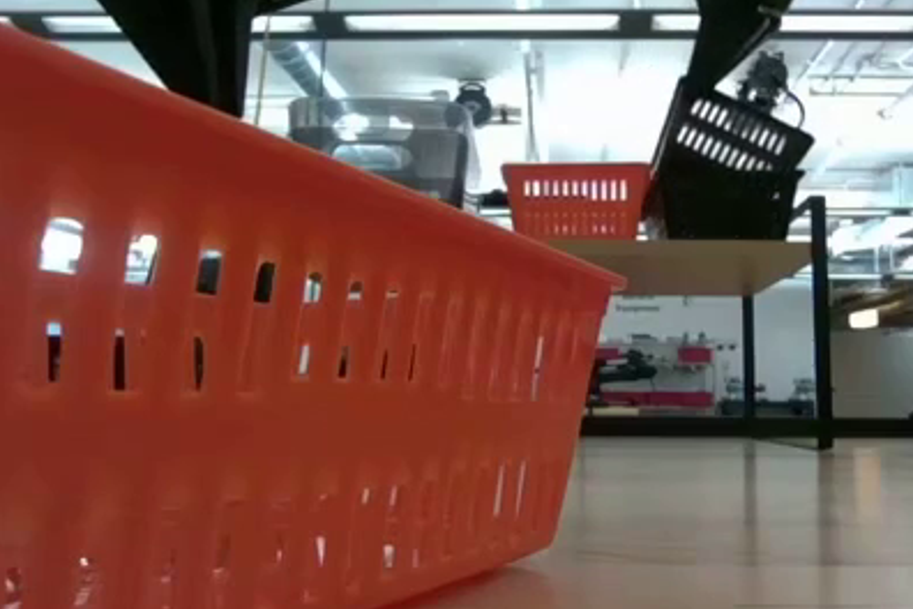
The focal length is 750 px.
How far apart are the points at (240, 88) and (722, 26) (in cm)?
36.8
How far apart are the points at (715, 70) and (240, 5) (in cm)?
35.5
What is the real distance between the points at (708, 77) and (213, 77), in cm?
37.9
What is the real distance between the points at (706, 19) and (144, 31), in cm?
39.0
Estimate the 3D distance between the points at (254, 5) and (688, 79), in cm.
31.3
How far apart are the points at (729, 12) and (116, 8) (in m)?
0.406
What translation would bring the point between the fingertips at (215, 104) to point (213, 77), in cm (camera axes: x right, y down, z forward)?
0.3, -0.7, -0.9
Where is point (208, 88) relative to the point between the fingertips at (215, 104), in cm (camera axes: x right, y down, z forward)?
0.3, -0.2, -1.2
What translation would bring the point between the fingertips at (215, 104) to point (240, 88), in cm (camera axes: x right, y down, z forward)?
0.5, -0.9, 1.0
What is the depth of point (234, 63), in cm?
28.4
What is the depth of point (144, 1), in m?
0.257
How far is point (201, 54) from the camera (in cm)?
26.3
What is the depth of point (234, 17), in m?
0.286
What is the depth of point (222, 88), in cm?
28.4
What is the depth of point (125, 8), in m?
0.258
